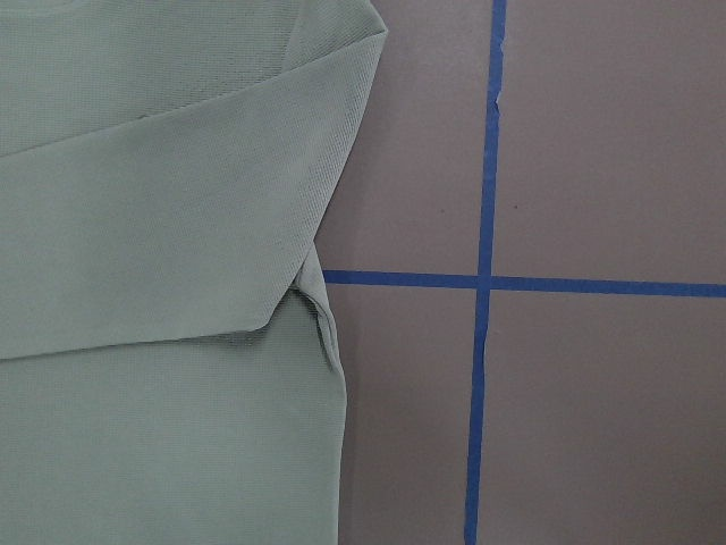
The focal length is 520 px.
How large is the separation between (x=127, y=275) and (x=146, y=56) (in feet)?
0.530

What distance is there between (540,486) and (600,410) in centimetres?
7.4

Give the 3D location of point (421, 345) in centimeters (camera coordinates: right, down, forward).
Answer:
(4.3, 5.6, 39.4)

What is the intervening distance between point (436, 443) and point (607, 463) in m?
0.132

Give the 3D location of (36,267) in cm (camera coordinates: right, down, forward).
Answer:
(-24.1, -0.3, 38.5)

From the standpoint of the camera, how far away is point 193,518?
0.392 meters

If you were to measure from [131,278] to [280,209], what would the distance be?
0.401 ft

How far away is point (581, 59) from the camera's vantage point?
0.389 metres

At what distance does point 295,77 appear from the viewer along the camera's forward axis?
38.4cm

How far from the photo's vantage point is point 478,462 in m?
0.397

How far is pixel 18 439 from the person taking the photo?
38.9 cm

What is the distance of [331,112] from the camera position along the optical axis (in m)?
0.385

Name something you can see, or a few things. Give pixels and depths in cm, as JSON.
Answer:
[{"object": "cloth", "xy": [148, 284], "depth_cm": 38.6}]

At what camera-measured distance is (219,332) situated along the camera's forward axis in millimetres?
375

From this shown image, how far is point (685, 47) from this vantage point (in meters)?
0.390
